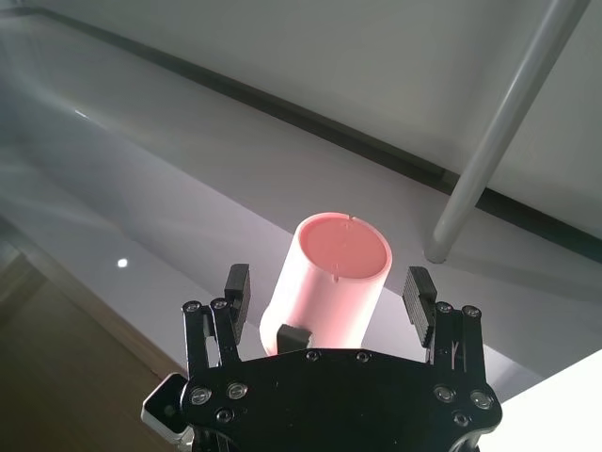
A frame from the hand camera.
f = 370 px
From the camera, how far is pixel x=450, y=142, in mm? 864 mm
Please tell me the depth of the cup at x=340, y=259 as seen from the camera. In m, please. 0.183 m
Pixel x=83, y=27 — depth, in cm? 142.5 cm
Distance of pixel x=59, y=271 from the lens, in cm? 135.5 cm
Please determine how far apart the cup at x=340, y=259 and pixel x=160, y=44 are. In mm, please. 1314 mm
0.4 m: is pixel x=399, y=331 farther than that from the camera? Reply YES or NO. YES
